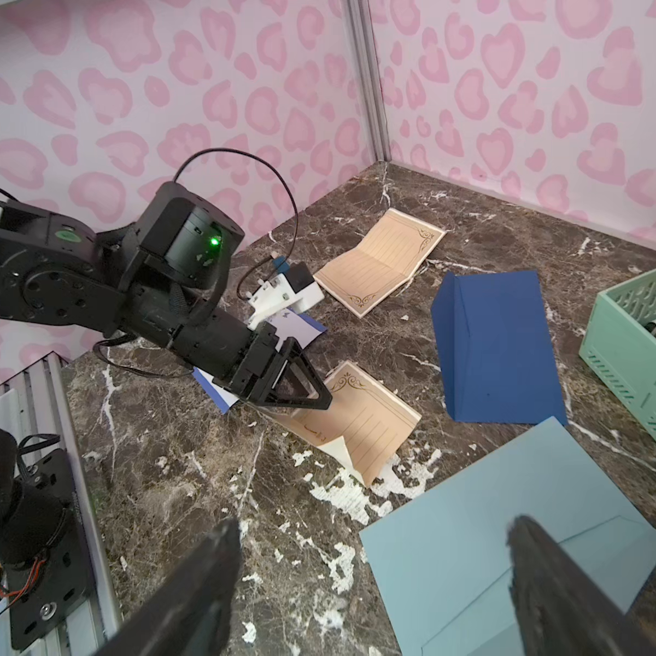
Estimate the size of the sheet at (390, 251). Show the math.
Real size ≈ 18.2 cm
Opposite edges: (337, 298), (424, 222)
Size in the image = √((424 - 337)² + (298 - 222)²) = 116 px
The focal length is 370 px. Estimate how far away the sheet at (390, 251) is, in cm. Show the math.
Depth = focal length · real size / size in the image = 370 · 18.2 / 116 = 58.1 cm
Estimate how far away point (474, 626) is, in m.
0.284
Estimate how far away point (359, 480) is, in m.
0.373
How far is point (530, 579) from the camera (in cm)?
8.3
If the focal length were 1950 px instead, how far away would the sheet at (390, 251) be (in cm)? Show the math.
Depth = focal length · real size / size in the image = 1950 · 18.2 / 116 = 305.9 cm
